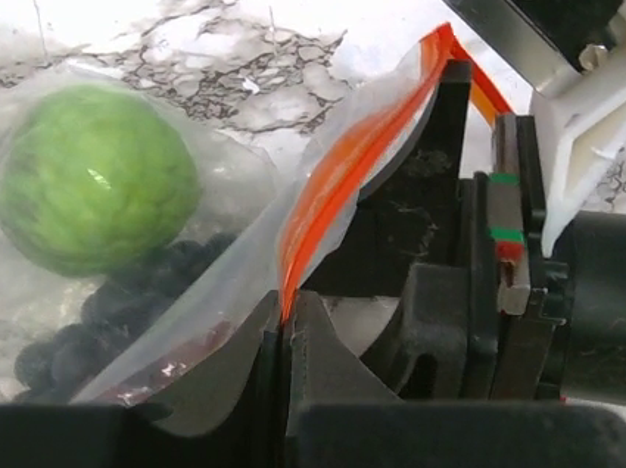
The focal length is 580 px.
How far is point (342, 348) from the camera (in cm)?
10.2
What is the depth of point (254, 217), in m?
0.263
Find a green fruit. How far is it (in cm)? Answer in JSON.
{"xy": [97, 190], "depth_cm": 20.5}
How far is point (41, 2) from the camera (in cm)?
27.1
